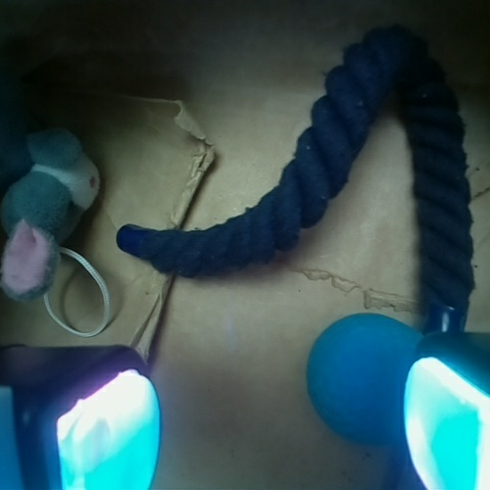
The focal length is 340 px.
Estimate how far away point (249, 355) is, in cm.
13.0
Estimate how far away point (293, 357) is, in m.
0.13
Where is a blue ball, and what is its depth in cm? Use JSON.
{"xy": [362, 356], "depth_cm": 9.7}
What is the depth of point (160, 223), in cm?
13.7
